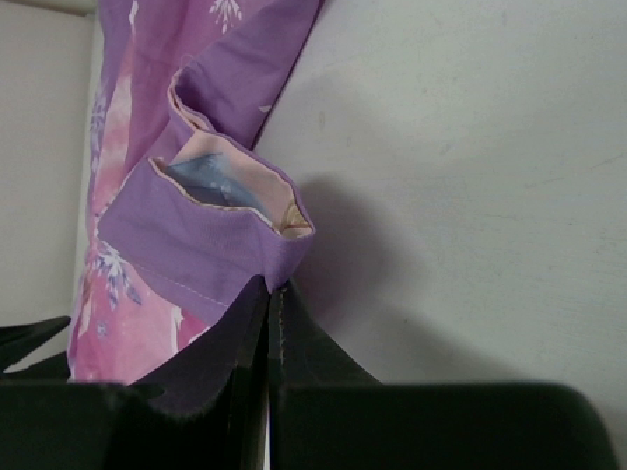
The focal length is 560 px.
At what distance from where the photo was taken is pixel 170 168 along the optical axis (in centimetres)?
18.5

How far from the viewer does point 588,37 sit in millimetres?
106

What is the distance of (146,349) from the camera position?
31.2 centimetres

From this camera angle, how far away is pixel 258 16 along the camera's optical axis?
0.687 feet

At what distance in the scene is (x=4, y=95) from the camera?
2.209 ft

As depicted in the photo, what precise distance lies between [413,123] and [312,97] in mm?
56

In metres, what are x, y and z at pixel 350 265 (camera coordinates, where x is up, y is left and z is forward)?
(-0.009, -0.011, 0.169)

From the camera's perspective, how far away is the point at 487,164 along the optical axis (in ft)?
0.411

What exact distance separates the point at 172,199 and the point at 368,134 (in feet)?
0.211

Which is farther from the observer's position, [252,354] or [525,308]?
[525,308]

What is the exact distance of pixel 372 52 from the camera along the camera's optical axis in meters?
0.165

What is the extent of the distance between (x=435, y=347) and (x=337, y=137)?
0.075 m

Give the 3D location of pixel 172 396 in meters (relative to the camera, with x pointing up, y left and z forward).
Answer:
(-0.021, 0.018, 0.072)

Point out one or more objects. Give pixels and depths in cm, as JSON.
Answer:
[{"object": "cloth", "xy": [200, 224], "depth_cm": 16.9}]

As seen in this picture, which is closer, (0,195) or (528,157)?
(528,157)

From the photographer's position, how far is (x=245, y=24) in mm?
213

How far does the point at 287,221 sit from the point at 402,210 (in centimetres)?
3.2

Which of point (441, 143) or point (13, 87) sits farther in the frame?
point (13, 87)
